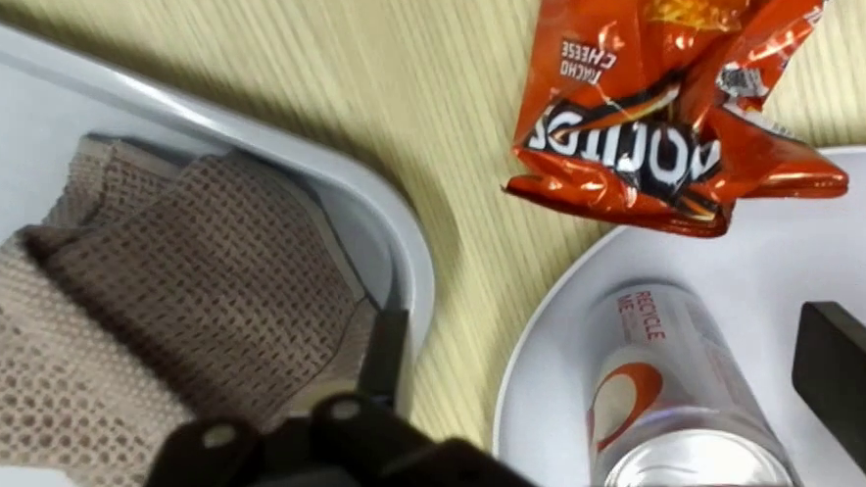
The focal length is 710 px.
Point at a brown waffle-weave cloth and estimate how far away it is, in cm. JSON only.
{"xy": [165, 309], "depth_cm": 23.0}
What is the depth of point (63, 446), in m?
0.217
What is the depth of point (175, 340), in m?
0.233
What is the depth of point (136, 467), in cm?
22.4
